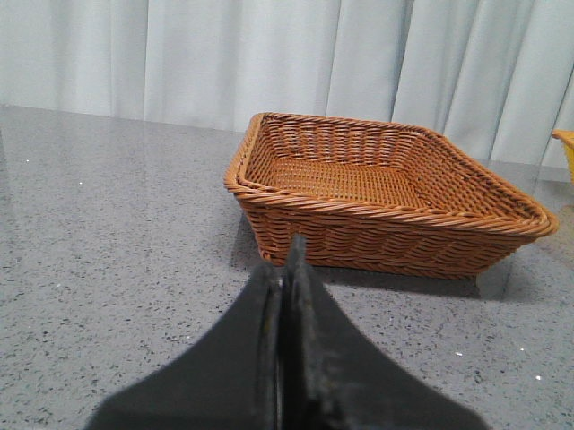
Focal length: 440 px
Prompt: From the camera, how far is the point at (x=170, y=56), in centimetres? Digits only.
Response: 74.1

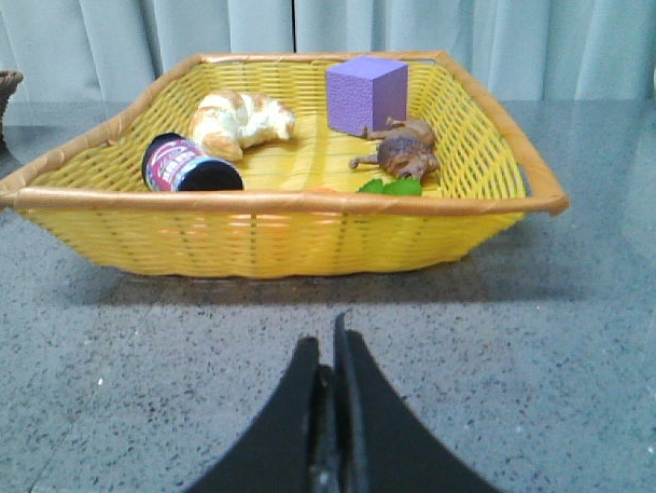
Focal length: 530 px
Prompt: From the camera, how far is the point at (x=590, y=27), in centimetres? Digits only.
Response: 67.0

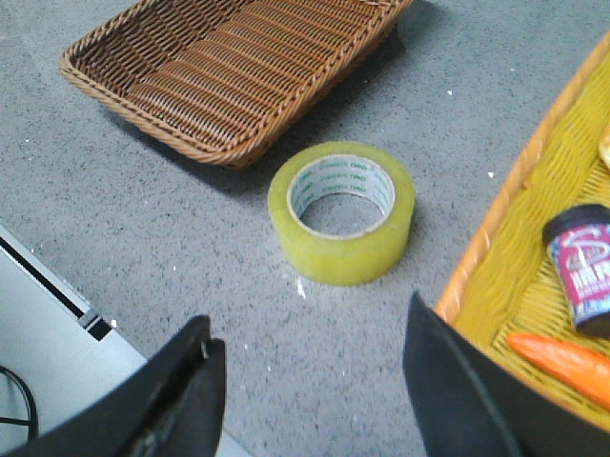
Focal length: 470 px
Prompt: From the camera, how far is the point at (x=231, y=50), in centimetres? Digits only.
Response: 52.5

